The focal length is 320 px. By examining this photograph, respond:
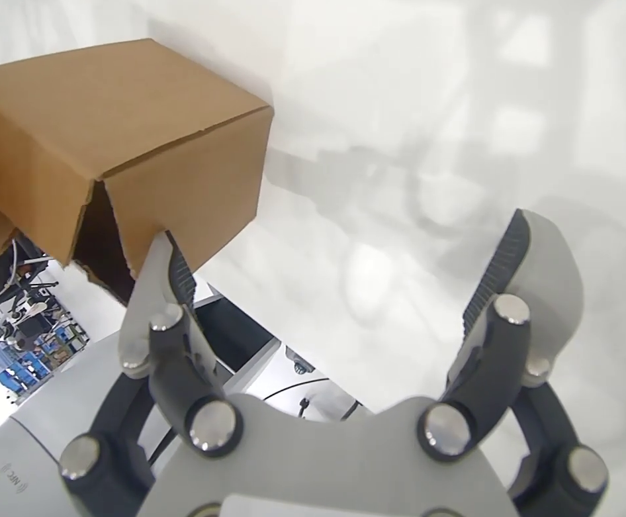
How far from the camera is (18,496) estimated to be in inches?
13.96

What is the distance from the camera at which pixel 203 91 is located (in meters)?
0.126

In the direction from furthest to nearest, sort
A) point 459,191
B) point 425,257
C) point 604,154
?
point 425,257, point 459,191, point 604,154

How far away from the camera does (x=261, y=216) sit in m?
0.192

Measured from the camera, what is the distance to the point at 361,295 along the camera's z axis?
0.188m

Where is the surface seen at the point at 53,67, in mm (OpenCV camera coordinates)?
(-98, -71, 110)

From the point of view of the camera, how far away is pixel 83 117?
0.097 meters

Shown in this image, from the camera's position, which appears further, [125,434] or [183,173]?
[183,173]

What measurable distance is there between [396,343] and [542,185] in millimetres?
123

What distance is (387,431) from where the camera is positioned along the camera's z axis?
61 mm

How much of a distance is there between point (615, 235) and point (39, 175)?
19.0 cm

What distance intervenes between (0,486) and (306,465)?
0.501 metres

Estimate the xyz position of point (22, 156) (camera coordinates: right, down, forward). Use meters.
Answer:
(-0.092, -0.031, 0.095)

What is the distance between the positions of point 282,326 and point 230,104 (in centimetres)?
17.6

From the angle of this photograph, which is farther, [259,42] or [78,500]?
[259,42]

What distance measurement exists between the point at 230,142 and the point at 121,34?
0.117 m

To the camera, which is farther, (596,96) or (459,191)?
(459,191)

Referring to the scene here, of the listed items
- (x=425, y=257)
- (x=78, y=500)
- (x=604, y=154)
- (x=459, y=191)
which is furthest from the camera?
(x=425, y=257)

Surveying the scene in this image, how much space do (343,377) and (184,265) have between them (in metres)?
0.184

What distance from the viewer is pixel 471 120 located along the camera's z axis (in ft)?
0.338

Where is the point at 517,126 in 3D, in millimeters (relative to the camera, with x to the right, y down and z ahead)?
(68, -43, 97)

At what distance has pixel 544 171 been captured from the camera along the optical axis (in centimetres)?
10.1

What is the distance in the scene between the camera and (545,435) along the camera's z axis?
0.241ft
